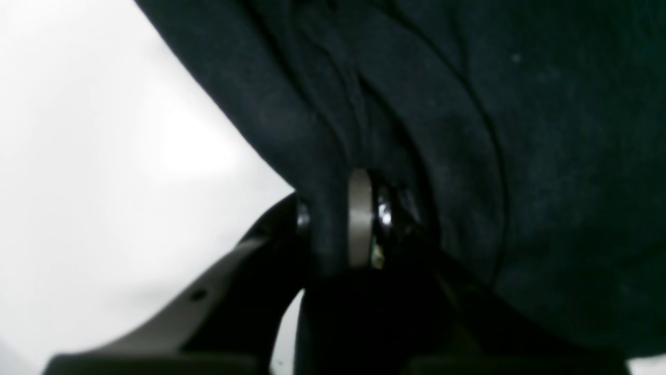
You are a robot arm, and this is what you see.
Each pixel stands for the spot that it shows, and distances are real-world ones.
distance from the spot at (14, 16) to the spot at (99, 307) is roughly 163 mm
From the camera's viewpoint, the closer of the spot at (49, 205) and the spot at (14, 16) is the spot at (14, 16).
The spot at (92, 254) has a depth from the camera of 162 mm.
Between the spot at (245, 208) and the spot at (41, 227), the one closer to the camera is the spot at (245, 208).
As for the spot at (149, 155) and the spot at (99, 307), the farther away is the spot at (99, 307).
The direct distance between the spot at (41, 227) and the spot at (245, 208) works out to 135 mm.
